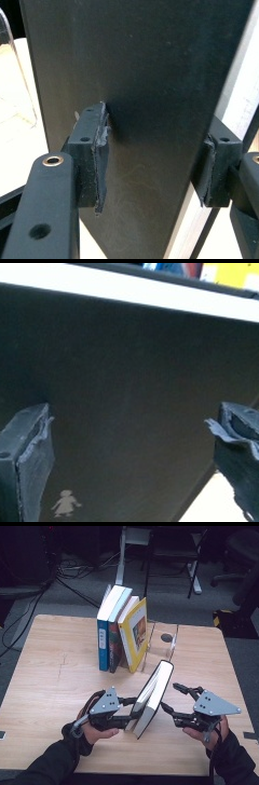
When you look at this picture and think about how far things are from the camera, which would you say is nearer, the spot at <157, 485> or the spot at <84, 344>?
The spot at <84, 344> is closest.
Does the camera see the spot at <28, 357> at a greater distance than the spot at <131, 458>?
No
Please estimate how far the cover at <92, 395> lies from the spot at <127, 517>.
roughly 8.4 cm
Please report the distance between the lens and the cover at <92, 395>.
Depth: 11.0 cm.
The spot at <55, 407> further away than the spot at <127, 517>?
No
How far into the scene is the spot at <153, 449>, counting from the camera?
13.3 cm.
Estimate the real-world distance between the spot at <84, 344> and the spot at <157, 485>.
They're about 8.5 cm apart.
